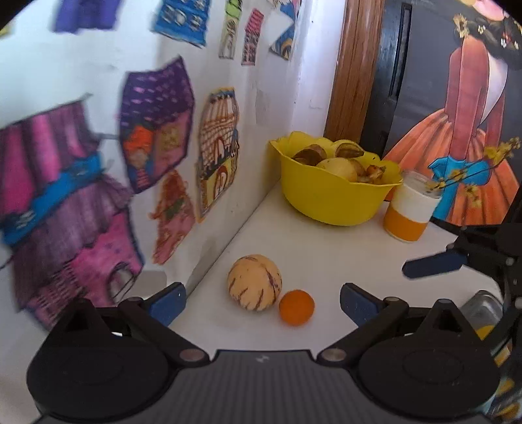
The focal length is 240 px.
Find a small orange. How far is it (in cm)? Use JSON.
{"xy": [296, 307], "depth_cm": 20.7}
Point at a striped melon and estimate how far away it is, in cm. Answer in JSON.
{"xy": [254, 282], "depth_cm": 20.2}
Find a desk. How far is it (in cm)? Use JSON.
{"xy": [326, 254], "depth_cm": 31.0}
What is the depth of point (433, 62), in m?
0.43
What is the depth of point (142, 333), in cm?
6.8
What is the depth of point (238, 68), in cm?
17.6
